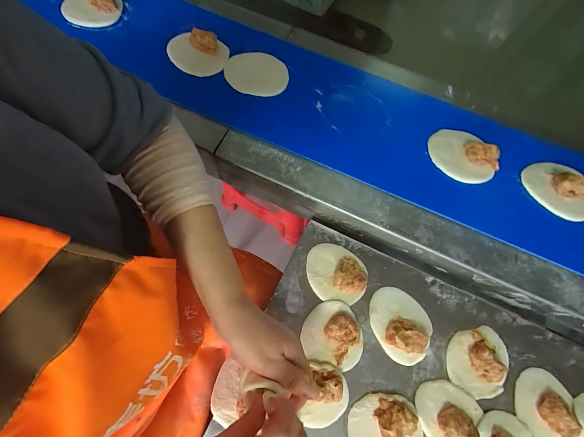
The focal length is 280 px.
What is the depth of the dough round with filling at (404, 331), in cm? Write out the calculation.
Endpoints: (399, 289), (400, 364)
Actual span ≈ 10.8 cm
Span in pixels = √((400 - 399)² + (364 - 289)²) = 75 px
Distance from the camera = focal length × actual span / span in pixels = 280 × 10.8 / 75 = 40.3 cm
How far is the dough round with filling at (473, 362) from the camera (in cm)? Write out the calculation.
Endpoints: (478, 327), (477, 400)
Actual span ≈ 10.1 cm
Span in pixels = √((478 - 477)² + (400 - 327)²) = 73 px
Distance from the camera = focal length × actual span / span in pixels = 280 × 10.1 / 73 = 38.7 cm
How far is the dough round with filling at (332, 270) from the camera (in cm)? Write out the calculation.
Endpoints: (330, 243), (330, 300)
Actual span ≈ 8.5 cm
Span in pixels = 300 - 243 = 57 px
Distance from the camera = focal length × actual span / span in pixels = 280 × 8.5 / 57 = 41.8 cm
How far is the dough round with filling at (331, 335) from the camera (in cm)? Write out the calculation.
Endpoints: (341, 301), (342, 371)
Actual span ≈ 9.8 cm
Span in pixels = √((342 - 341)² + (371 - 301)²) = 70 px
Distance from the camera = focal length × actual span / span in pixels = 280 × 9.8 / 70 = 39.2 cm
